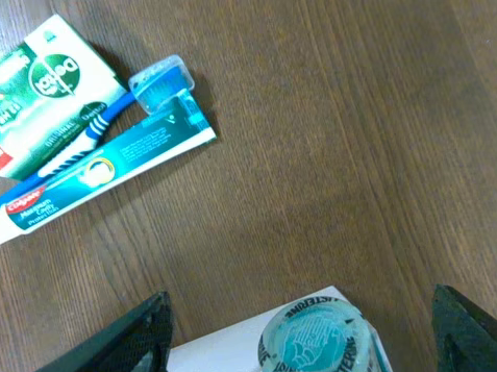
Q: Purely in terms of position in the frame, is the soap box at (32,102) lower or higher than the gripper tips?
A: In the frame, the soap box at (32,102) appears higher than the gripper tips.
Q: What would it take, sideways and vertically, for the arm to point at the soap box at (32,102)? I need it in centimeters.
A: The in-plane displacement between the gripper axis and the soap box at (32,102) amounts to 14.6 centimetres to the left and 3.6 centimetres up.
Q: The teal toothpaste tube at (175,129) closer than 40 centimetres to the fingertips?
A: yes
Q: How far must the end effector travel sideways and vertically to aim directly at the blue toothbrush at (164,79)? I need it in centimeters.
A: Before approaching the blue toothbrush at (164,79), the arm must first move 7.9 centimetres to the left and 4.5 centimetres up.
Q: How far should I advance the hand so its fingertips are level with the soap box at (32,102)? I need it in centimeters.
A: The soap box at (32,102) lies ahead of the gripper tips, along the gripper axis, by 11.9 centimetres.
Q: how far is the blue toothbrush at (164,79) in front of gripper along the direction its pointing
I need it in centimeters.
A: The blue toothbrush at (164,79) lies ahead of the gripper tips, along the gripper axis, by 14.5 centimetres.
